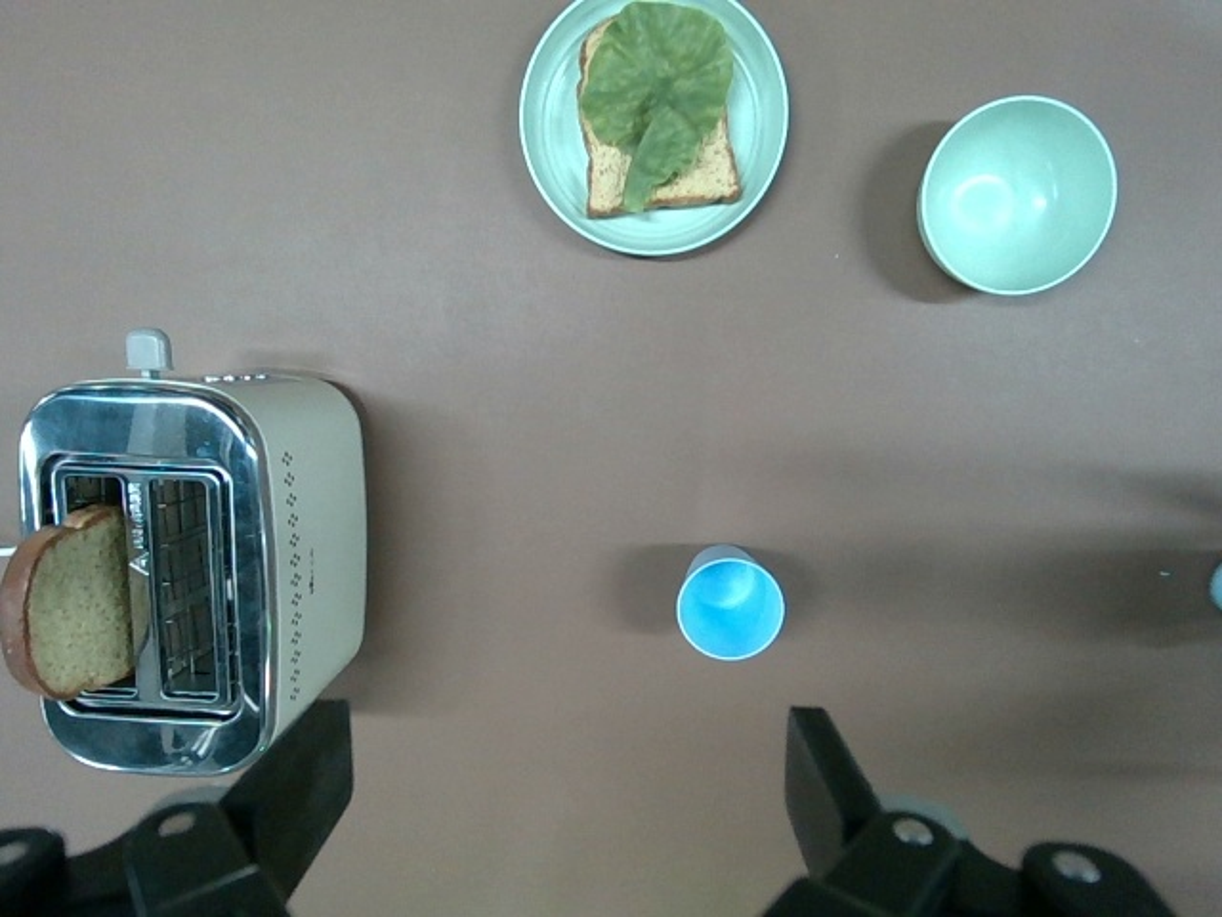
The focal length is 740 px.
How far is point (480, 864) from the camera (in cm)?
66.5
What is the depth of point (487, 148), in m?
0.572
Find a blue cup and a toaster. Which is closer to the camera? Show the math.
Blue cup: pixel (732, 602), depth ≈ 60.4 cm
Toaster: pixel (235, 469), depth ≈ 44.3 cm
Compare the depths: 44.3 < 60.4
Closer: toaster
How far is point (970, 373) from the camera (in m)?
0.584
